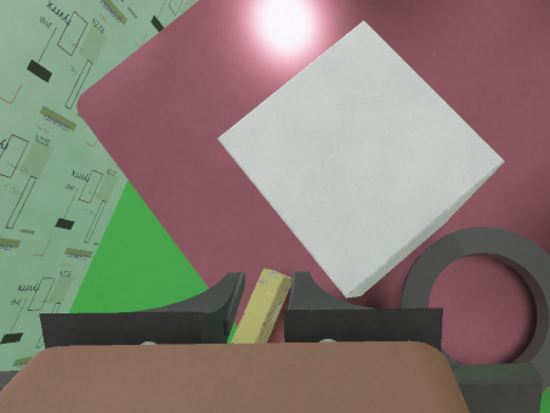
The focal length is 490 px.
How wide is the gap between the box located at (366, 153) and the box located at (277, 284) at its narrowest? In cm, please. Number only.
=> 3.0
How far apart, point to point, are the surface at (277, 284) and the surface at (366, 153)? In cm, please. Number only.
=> 15.9
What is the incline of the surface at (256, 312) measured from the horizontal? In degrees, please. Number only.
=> 0
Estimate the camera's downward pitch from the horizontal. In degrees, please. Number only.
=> 75
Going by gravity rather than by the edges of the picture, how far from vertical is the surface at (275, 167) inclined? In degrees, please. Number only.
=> 90
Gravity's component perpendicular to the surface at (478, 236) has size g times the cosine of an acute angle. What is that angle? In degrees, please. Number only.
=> 0
